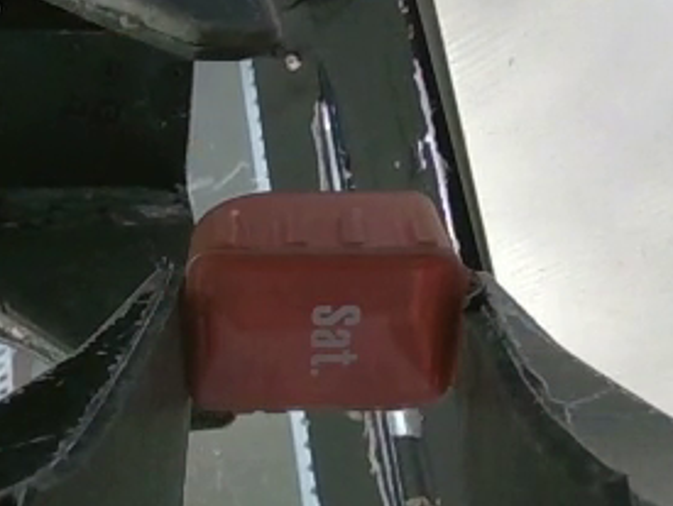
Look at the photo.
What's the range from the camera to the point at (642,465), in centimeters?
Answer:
Approx. 7.7 cm
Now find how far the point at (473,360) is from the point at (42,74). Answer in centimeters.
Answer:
Approx. 12.1 cm
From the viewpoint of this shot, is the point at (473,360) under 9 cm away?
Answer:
Nope
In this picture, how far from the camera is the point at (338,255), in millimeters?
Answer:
Approx. 129 mm
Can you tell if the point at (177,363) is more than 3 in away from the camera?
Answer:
Yep
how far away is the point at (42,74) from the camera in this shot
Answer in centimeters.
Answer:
Approx. 20.1 cm
